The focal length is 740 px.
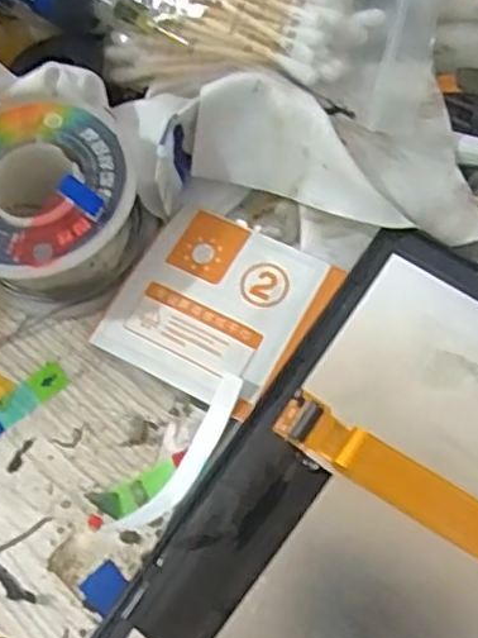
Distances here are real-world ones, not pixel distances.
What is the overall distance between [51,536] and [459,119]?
0.552 ft

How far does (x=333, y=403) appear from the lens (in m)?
0.184

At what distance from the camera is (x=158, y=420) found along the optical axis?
0.206m

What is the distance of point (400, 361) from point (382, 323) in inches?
0.43

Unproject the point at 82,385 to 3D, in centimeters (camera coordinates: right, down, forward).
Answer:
(-4.3, 1.8, 21.2)

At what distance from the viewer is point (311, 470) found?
17.9 cm

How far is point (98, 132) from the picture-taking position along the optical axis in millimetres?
204

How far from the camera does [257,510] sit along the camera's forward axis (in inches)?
6.97

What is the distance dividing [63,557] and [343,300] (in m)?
0.097

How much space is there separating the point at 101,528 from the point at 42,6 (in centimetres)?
14.8

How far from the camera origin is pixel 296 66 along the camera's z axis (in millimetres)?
201

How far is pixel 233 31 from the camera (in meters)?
0.207

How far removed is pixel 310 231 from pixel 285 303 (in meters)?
0.023

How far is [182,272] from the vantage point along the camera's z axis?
212 mm

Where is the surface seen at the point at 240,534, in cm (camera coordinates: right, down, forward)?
(0.1, 5.0, 17.5)

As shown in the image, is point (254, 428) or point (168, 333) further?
point (168, 333)

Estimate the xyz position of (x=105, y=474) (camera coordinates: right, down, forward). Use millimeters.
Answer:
(-35, 41, 202)

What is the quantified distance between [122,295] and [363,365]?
0.237 ft

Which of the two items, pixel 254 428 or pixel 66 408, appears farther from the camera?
pixel 66 408

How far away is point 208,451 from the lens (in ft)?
0.635
